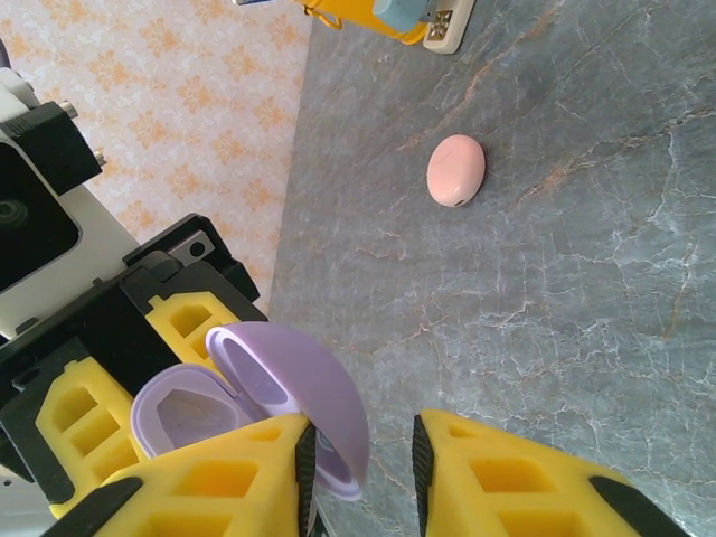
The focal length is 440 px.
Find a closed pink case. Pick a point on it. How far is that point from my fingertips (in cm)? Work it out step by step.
Where the fingertips would meet: pixel (364, 429), depth ≈ 9.3 cm
Closed pink case: pixel (455, 170), depth ≈ 29.2 cm
Forward = object depth - fingertip depth = 29.2 - 9.3 = 19.9 cm
Right of the fingertips ≈ 6.2 cm
Down from the fingertips ≈ -9.8 cm
Straight-line distance = sqrt(forward^2 + right^2 + down^2) = sqrt(19.9^2 + 6.2^2 + (-9.8)^2) = 23.0 cm
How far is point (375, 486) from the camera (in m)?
0.38
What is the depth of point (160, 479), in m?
0.06
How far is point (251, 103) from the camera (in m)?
0.75
